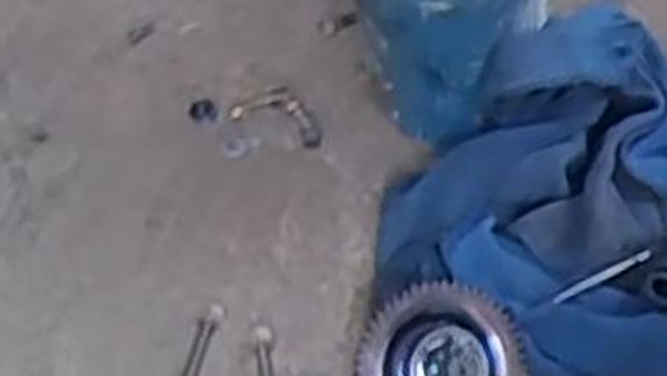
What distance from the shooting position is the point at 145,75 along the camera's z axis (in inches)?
23.93

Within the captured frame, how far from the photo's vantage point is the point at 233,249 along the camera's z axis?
542mm

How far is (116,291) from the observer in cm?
53.4

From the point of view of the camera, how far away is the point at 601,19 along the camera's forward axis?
1.697ft

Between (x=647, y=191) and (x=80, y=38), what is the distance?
0.964ft

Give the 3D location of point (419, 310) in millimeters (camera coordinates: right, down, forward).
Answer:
(33, 46, 469)

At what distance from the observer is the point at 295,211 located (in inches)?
21.45

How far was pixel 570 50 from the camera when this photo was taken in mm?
493

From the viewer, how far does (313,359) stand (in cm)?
50.5

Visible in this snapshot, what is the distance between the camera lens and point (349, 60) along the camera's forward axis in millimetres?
604

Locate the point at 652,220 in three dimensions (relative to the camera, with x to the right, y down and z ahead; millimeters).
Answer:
(132, 14, 497)

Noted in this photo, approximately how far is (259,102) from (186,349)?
0.132 m

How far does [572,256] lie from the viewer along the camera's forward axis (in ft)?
1.609

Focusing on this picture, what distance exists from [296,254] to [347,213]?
29mm

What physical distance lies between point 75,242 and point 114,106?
7.9cm

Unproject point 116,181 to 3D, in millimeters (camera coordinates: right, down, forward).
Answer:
(-96, -4, 568)
